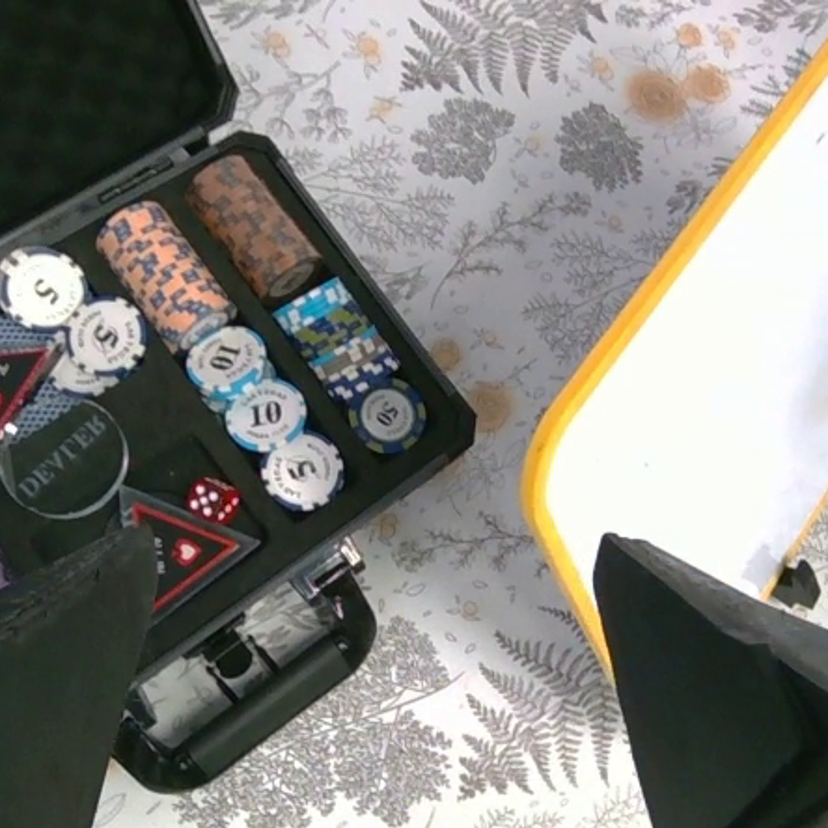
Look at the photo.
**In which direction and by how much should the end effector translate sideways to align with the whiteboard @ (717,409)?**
Right 12.6 cm

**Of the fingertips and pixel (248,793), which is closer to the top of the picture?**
The fingertips

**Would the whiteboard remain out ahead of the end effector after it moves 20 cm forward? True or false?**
False

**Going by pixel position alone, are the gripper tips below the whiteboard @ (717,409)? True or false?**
True

